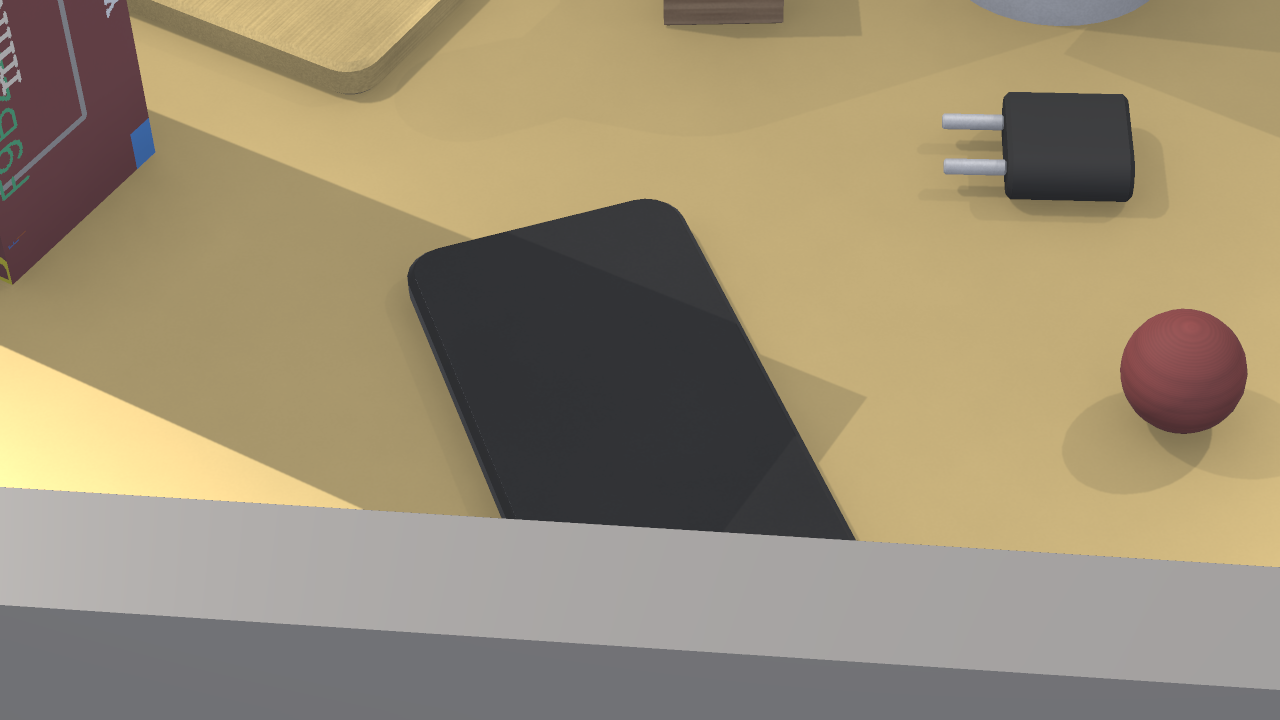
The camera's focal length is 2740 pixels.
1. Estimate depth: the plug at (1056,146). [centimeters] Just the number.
75
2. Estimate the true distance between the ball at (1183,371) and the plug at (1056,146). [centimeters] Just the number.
10
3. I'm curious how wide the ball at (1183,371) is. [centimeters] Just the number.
3
